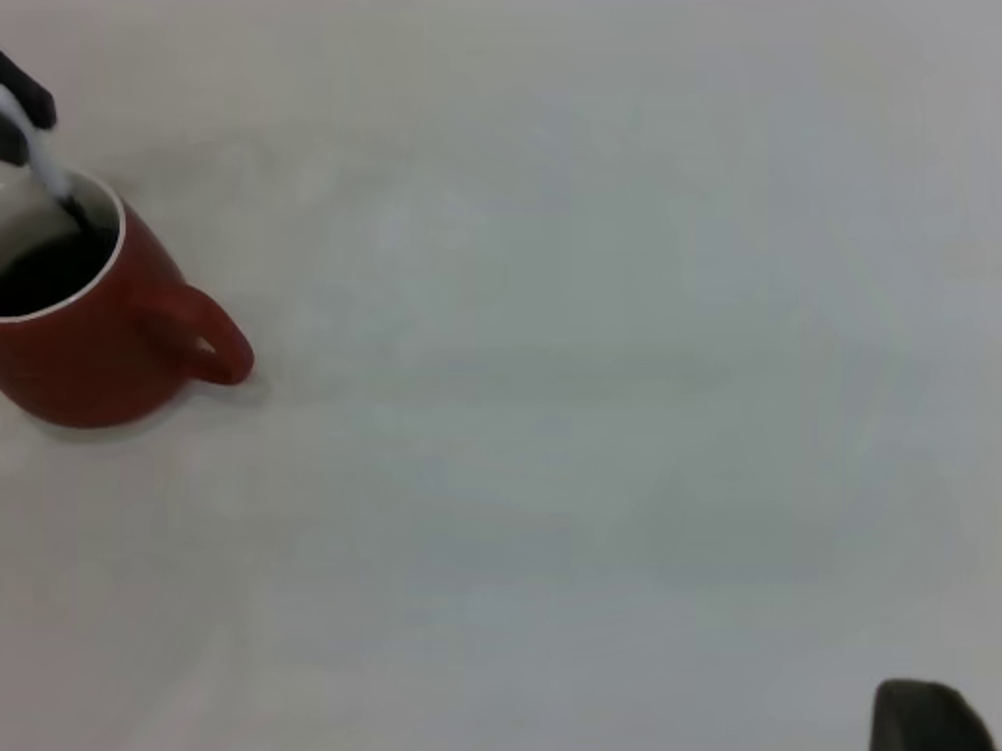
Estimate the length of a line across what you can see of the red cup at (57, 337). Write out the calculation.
Physical span ≈ 9.9 cm
Edge pixels: (0, 389), (159, 245)
Span in pixels = √((159 - 0)² + (389 - 245)²) = 215 px
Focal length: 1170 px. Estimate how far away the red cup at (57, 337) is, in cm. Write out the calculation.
Depth = focal length · physical span / span in pixels = 1170 · 9.9 / 215 = 53.9 cm
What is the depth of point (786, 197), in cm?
61.3
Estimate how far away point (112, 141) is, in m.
0.644
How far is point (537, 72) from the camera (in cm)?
66.4
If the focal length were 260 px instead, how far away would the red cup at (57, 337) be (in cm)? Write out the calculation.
Depth = focal length · physical span / span in pixels = 260 · 9.9 / 215 = 12.0 cm
